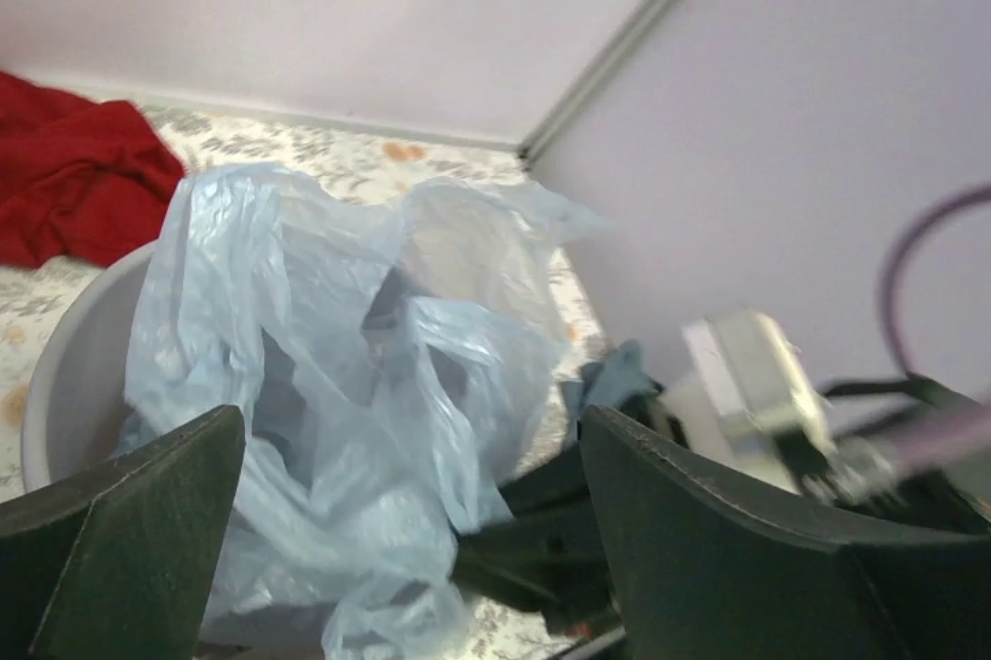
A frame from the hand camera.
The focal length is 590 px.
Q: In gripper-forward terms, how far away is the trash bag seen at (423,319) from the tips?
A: Approx. 0.06 m
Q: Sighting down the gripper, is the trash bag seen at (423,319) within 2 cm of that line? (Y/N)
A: N
